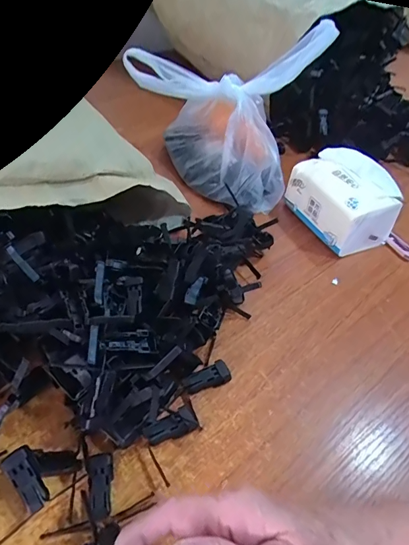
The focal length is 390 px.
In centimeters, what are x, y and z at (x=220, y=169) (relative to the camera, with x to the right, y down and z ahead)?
(2.3, -15.0, 57.6)

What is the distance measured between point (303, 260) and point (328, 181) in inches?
4.22

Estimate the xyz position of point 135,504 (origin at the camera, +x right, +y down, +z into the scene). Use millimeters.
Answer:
(-54, 183, 311)

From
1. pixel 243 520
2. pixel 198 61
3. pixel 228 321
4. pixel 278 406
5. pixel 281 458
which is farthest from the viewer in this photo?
pixel 198 61

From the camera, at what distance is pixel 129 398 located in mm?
339

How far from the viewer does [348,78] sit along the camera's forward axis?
76.4 centimetres

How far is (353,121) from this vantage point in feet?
2.382

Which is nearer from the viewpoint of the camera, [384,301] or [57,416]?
[57,416]

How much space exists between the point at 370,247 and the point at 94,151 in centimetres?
38.2

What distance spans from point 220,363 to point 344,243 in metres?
0.248

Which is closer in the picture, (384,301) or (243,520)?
(243,520)

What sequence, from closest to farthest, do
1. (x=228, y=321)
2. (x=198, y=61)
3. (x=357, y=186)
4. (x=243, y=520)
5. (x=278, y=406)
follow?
(x=243, y=520)
(x=278, y=406)
(x=228, y=321)
(x=357, y=186)
(x=198, y=61)

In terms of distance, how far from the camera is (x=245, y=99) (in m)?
0.540

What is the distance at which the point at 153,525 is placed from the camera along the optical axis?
0.215m

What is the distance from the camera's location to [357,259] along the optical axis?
1.707 feet

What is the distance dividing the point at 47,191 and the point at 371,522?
377mm

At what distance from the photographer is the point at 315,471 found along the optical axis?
0.342 metres

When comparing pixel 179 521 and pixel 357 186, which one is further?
pixel 357 186

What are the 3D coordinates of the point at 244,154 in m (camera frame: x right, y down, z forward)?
(0.056, -0.166, 0.553)

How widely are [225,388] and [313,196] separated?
0.952 ft

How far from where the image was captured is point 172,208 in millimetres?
535

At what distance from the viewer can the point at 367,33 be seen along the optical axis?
739mm

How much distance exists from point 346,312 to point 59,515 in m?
0.348
